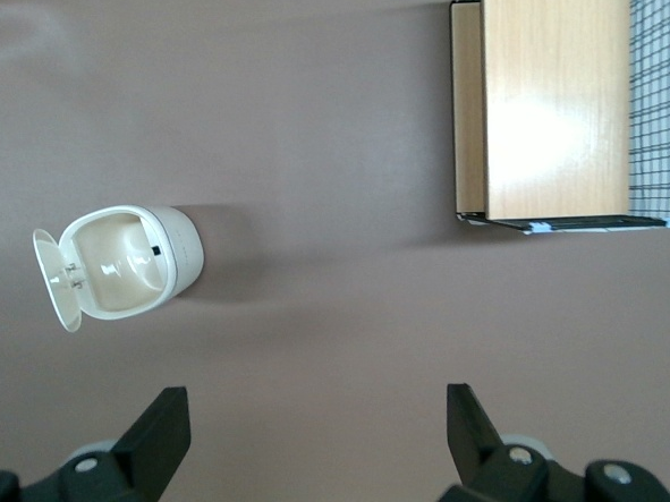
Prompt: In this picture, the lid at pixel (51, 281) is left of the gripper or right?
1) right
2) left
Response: 2

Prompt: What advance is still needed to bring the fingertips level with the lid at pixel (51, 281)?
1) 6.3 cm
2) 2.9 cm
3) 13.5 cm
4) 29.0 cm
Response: 4

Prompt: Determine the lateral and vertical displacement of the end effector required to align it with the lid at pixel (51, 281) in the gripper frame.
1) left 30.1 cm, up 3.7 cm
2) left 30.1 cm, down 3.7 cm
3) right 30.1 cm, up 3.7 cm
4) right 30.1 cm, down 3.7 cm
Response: 2

